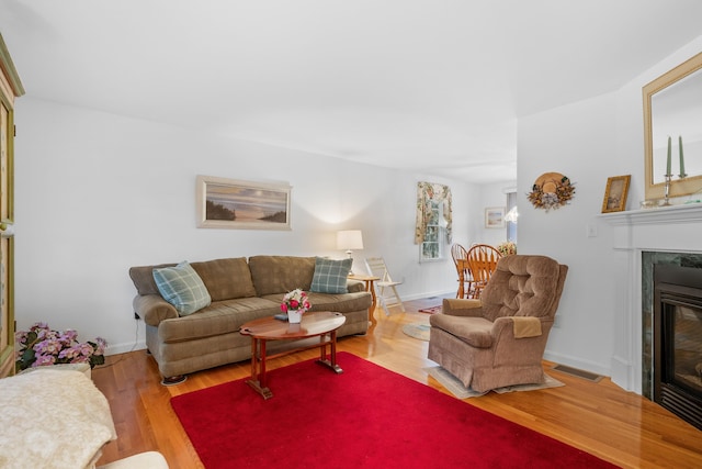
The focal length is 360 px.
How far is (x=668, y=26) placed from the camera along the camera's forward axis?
2012 mm

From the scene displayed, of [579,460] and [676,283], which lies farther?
[676,283]

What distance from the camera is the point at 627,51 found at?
2264 mm

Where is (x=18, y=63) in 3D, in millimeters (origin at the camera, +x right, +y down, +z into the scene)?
(-2216, -1139, 2402)

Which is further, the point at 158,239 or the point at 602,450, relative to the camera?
the point at 158,239

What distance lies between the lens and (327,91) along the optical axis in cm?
287

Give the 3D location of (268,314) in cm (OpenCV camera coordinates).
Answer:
(-75, 72, 327)

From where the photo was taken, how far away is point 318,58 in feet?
7.73

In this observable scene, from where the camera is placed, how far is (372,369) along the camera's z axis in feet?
9.87

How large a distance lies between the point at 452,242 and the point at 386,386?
188 inches

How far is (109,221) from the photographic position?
3.35 meters

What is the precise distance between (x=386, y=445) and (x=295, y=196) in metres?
3.33

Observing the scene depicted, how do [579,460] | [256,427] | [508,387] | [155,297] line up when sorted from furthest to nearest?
[155,297] → [508,387] → [256,427] → [579,460]

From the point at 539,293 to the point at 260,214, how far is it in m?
3.05

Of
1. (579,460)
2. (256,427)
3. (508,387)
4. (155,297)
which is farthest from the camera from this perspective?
(155,297)

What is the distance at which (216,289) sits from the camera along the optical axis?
11.7ft

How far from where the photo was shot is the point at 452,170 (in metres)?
6.10

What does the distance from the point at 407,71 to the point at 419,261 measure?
4244 mm

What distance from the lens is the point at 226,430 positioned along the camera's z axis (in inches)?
82.2

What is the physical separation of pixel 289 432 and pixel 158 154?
2.95 meters

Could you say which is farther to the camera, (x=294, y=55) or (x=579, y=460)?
(x=294, y=55)

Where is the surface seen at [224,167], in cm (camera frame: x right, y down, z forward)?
(-143, -76, 407)

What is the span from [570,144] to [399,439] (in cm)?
277
